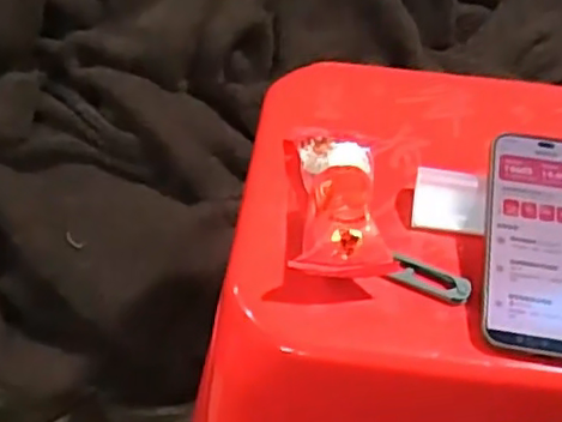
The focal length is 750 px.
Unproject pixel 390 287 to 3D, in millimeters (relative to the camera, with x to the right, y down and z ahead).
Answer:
(70, 49, 483)

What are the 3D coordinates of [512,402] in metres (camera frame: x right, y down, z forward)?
(0.152, 0.125, 0.490)

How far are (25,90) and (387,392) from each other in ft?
1.958

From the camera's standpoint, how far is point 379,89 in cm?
63.5

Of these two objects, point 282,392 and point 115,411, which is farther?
point 115,411

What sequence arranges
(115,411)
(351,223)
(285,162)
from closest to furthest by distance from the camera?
(351,223), (285,162), (115,411)

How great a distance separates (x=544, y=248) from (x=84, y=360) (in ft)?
2.046

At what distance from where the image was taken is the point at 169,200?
0.877 meters

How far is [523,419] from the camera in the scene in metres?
0.499

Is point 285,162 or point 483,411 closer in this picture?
point 483,411

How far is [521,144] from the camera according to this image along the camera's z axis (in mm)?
524

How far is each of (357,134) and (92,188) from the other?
0.402 meters

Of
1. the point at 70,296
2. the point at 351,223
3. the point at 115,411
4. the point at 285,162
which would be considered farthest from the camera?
the point at 115,411

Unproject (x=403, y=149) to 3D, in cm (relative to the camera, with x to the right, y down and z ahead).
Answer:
(9.6, -4.8, 58.5)

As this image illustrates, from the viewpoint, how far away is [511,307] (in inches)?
18.16

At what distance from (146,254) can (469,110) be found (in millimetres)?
416

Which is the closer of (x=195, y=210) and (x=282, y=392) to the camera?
(x=282, y=392)

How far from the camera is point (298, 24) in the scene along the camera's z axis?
92.8 cm

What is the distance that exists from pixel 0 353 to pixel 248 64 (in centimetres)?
44.5

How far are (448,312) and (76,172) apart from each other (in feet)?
1.827

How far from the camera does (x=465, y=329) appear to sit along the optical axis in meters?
0.466

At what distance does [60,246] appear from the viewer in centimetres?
85.2

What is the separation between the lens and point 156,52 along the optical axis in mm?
859
